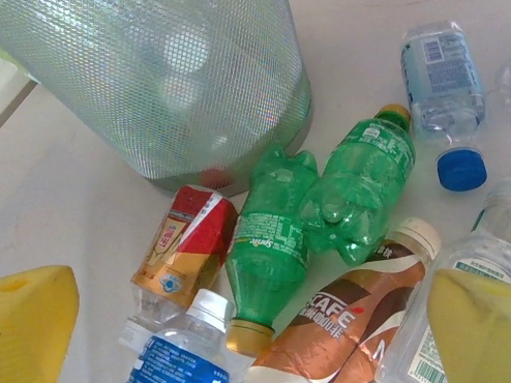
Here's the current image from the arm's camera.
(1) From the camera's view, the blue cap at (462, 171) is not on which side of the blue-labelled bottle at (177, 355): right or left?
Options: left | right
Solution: left
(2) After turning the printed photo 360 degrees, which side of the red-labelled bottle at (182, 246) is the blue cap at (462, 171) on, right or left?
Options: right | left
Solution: right
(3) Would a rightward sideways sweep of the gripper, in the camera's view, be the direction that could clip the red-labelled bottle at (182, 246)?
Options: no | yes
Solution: no
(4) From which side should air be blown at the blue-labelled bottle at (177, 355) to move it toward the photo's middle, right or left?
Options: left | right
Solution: left
